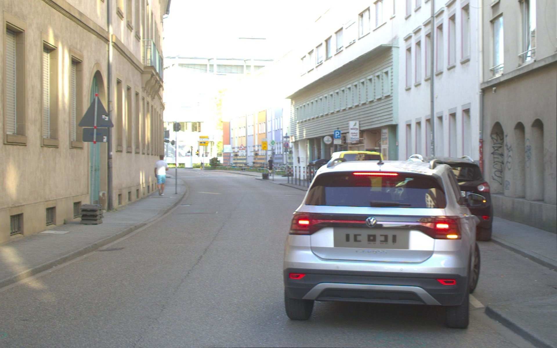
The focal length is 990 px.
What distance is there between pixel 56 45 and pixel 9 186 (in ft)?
17.7

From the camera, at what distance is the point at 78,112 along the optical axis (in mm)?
23816

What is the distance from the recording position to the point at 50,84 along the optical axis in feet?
68.6

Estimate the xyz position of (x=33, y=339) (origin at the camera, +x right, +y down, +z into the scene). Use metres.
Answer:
(-2.05, 1.41, 8.38)

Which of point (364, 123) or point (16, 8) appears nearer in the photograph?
point (16, 8)

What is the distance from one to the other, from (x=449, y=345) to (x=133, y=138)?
2491 cm

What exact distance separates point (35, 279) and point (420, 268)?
19.6 feet

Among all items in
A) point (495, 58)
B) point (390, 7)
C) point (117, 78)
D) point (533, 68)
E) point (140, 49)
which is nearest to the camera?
point (533, 68)

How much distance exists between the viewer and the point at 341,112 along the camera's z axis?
5920 cm

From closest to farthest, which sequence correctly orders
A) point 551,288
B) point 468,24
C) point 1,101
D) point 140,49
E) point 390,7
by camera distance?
point 551,288, point 1,101, point 468,24, point 140,49, point 390,7

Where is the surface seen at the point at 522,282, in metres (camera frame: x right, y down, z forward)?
(3.18, 1.44, 12.85)

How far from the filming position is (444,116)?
34907 mm

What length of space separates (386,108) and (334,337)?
126 ft

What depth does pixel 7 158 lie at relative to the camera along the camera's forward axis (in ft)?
58.2

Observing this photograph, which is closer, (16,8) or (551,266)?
(551,266)

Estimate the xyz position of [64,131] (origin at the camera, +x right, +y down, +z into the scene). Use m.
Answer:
(-4.78, -0.87, 22.38)

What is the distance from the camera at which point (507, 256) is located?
16.2 metres

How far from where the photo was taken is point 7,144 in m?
17.8

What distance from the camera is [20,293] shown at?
11.4 meters

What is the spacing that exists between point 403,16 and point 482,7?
50.8 ft

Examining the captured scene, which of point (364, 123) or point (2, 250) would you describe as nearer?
point (2, 250)

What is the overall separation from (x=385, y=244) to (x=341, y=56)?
52554 millimetres

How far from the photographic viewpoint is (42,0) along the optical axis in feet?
66.6
